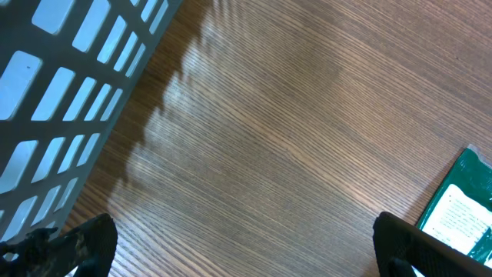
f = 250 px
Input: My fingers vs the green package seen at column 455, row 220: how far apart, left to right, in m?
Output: right 0.200 m
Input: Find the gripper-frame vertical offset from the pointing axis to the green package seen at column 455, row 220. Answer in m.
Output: down 0.101 m
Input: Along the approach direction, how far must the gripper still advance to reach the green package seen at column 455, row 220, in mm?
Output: around 108 mm
